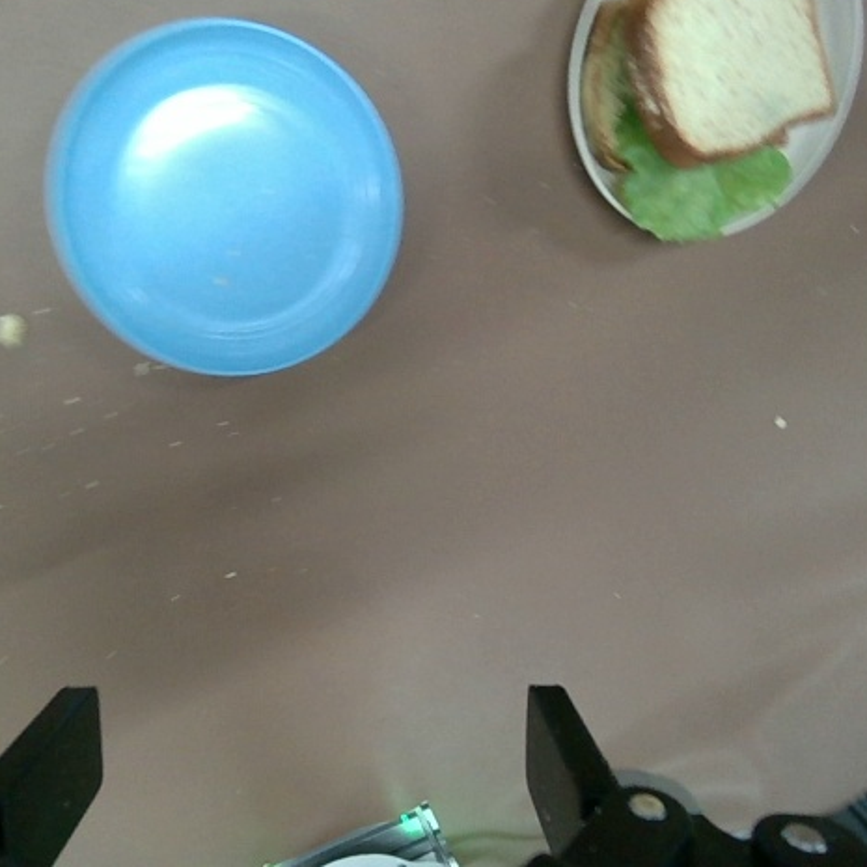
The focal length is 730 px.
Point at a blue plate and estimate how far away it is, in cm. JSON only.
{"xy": [226, 178], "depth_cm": 42.8}
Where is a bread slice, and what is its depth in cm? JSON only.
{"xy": [726, 51], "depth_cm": 40.6}
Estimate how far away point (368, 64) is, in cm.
42.9
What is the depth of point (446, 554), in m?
0.57
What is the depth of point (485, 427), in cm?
53.4
